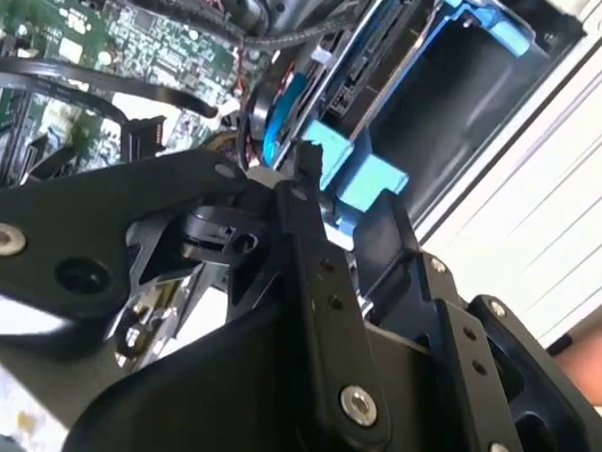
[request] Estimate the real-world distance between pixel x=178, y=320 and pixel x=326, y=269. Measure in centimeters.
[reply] Roughly 18.6 cm.
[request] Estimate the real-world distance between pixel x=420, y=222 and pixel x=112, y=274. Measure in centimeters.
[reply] Roughly 15.4 cm.
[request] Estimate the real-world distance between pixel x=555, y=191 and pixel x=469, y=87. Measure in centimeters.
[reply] Roughly 19.1 cm.
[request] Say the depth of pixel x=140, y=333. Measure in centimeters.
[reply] Roughly 39.0 cm.
